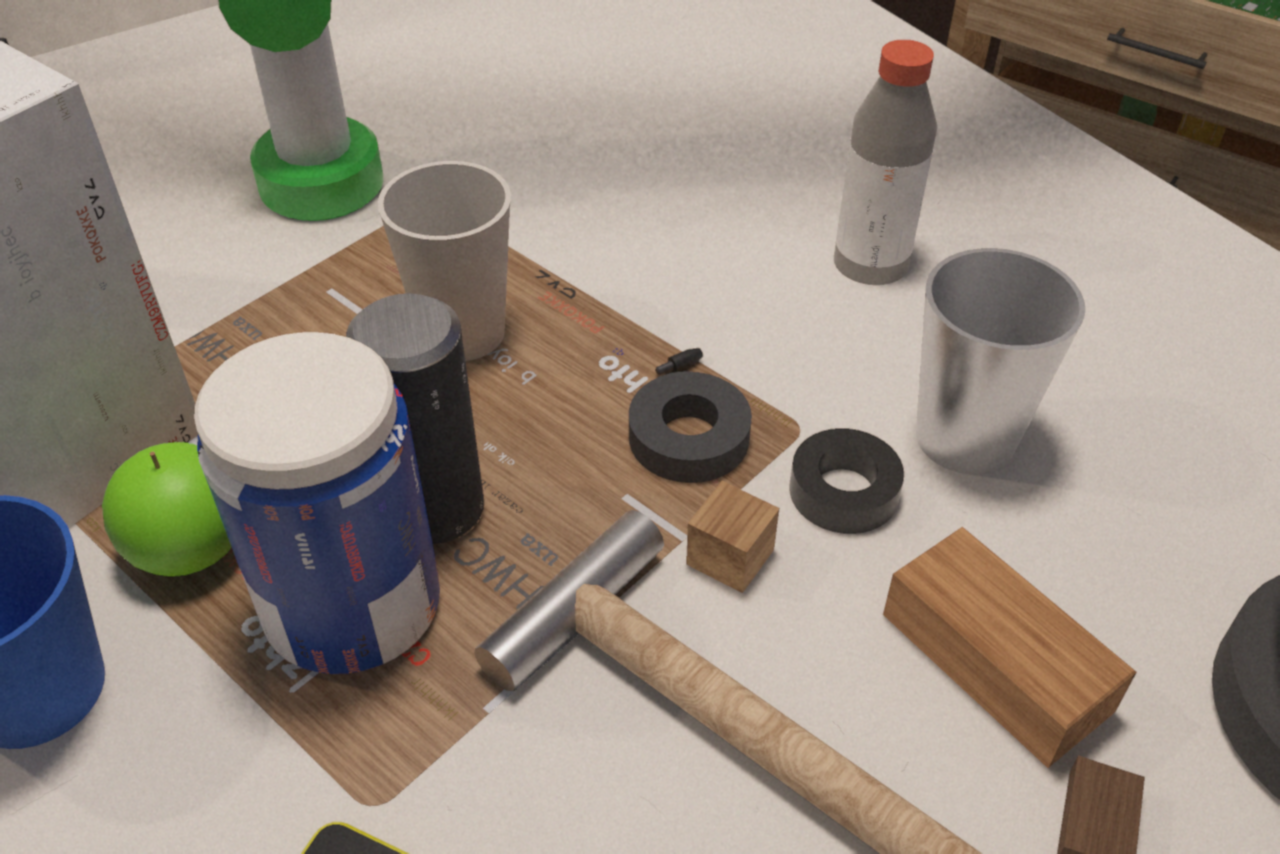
* **the hammer @ <700, 689> depth:** 22.2 inches
* **depth reading for pixel <274, 506>:** 19.7 inches
* **depth to the block @ <1007, 645>:** 22.3 inches
* **the plug @ <680, 361> depth value:** 29.0 inches
* **straight-line distance the plug @ <680, 361> to the can @ <431, 402>:** 8.0 inches
* **3D distance between the block @ <1007, 645> and pixel <159, 279>:** 22.5 inches
